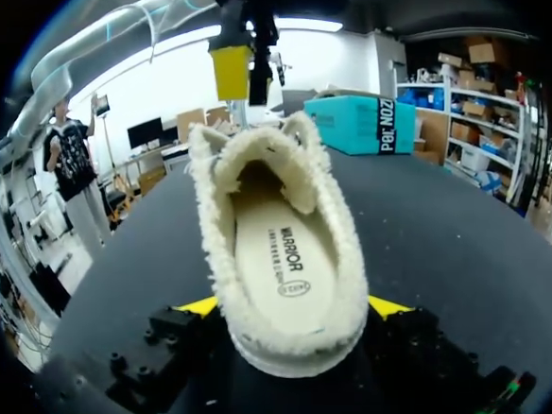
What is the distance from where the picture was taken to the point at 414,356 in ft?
0.12

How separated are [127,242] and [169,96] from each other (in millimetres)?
3397

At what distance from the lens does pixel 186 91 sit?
2586mm

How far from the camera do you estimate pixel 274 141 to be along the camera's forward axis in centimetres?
10.9

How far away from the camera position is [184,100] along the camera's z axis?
2.65 metres

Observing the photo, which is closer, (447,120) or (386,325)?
(386,325)

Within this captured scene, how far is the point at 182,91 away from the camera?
2.57 meters

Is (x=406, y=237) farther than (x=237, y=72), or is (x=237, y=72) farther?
(x=406, y=237)

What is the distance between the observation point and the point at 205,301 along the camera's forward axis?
3.49 inches

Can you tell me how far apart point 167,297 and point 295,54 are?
11.958ft

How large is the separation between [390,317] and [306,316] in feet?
0.12

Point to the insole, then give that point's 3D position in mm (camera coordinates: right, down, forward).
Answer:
[279,267], at (2, 34, 108)

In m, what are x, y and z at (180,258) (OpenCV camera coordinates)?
(-0.092, 0.047, 0.168)

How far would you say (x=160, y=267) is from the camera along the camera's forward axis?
0.16 m

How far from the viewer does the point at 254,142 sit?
0.356 feet

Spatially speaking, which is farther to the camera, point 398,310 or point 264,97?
point 264,97

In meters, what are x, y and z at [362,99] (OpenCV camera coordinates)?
(0.191, -0.251, 0.376)

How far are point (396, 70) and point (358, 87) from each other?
913 mm
